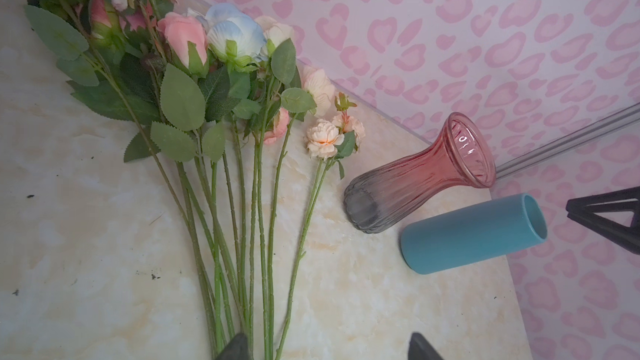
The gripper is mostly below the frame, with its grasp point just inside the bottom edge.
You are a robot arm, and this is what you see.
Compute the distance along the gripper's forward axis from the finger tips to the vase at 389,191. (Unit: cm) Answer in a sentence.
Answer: The vase at 389,191 lies ahead of the gripper tips, along the gripper axis, by 28.2 centimeters.
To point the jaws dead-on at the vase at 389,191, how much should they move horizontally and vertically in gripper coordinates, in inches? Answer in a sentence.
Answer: The alignment correction needed for the vase at 389,191 in the gripper's frame is 3.9 inches to the right and 2.5 inches down.
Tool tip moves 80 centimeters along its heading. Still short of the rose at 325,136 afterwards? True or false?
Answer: False.
